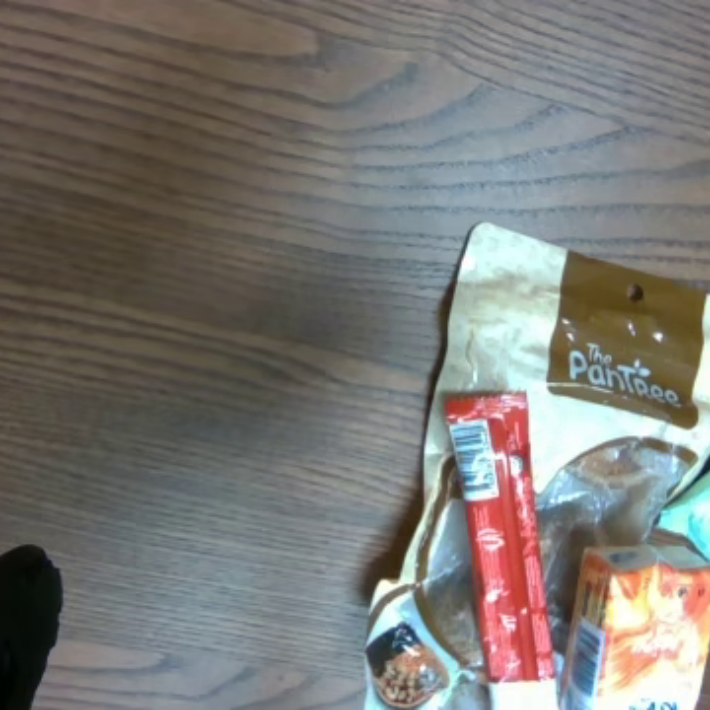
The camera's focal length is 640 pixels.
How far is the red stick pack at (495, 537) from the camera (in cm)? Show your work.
Actual size ≈ 2.7 cm
Edge pixels: (472, 540), (537, 534)
Size in pixels = √((537 − 472)² + (540 − 534)²) = 65 px
Distance from the camera = focal length × actual size ÷ size in pixels = 640 × 2.7 ÷ 65 = 26.6 cm
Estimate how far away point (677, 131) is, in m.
0.27
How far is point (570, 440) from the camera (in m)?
0.27
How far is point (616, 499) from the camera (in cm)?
28.5
